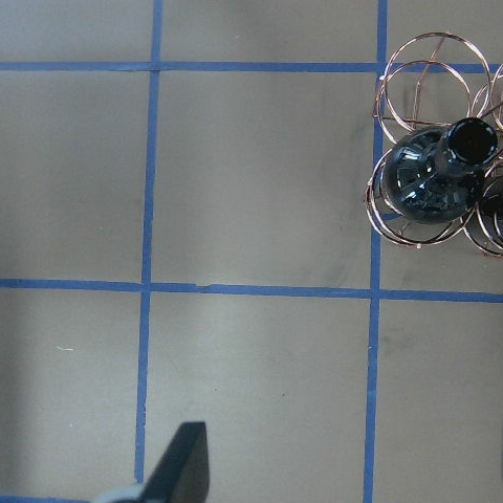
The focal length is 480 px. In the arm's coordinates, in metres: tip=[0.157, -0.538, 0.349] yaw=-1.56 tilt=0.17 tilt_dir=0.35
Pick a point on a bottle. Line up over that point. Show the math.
Bottle: at (431, 180)
Going straight down, the gripper lands at: (348, 328)
Error right in the image ≈ 0.056 m
Error up in the image ≈ 0.115 m
Image right, in the arm's axes = (cos(yaw), sin(yaw)) = (cos(-1.56), sin(-1.56)) = (0.011, -1.000)
Image up, in the arm's axes = (-sin(yaw), cos(yaw)) = (1.000, 0.011)
Move = error right * image right + error up * image up = 0.056 * (0.011, -1.000) + 0.115 * (1.000, 0.011) = (0.116, -0.055) m
Goal = tip + move = (0.157, -0.538) + (0.116, -0.055) = (0.273, -0.593) m
Length of the move = sqrt(0.116^2 + (-0.055)^2) = 0.128 m
Lined up to begin with (within 0.02 m)? 0.128 >= 0.02, so no
